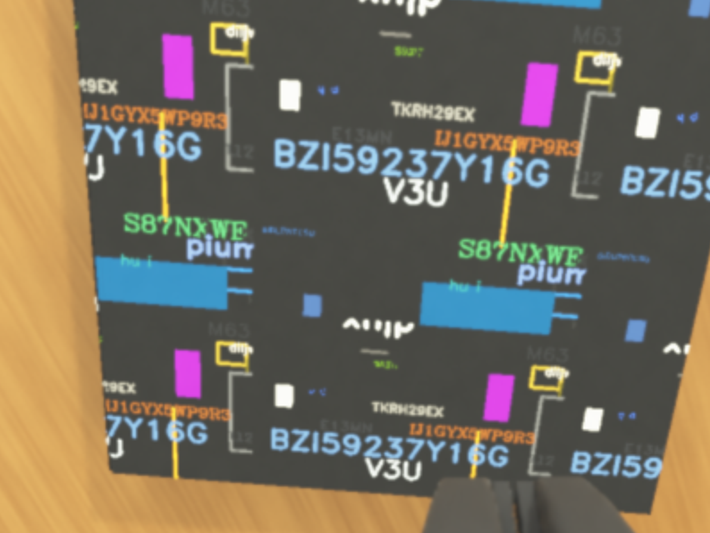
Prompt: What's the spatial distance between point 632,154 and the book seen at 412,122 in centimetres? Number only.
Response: 4.2

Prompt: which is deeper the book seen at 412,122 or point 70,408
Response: point 70,408

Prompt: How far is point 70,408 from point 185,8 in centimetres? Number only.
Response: 10.5

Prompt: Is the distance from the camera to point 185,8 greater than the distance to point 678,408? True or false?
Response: false

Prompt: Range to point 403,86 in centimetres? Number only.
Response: 16.3

